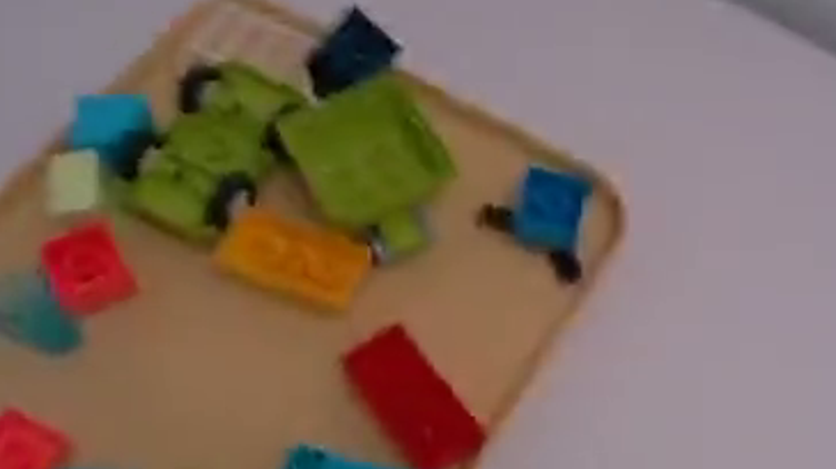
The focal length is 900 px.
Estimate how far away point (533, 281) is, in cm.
44.1
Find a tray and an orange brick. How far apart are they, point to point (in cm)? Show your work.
Tray: at (242, 394), depth ≈ 40.5 cm
Orange brick: at (295, 260), depth ≈ 41.5 cm
Gap in the image plane ≈ 6.5 cm
Depth gap = 41.5 − 40.5 = 1.0 cm
Distance = √(gap in the image plane² + depth gap²) = √(6.5² + 1.0²) = 6.6 cm
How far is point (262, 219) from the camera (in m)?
0.417
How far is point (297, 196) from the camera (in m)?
0.446
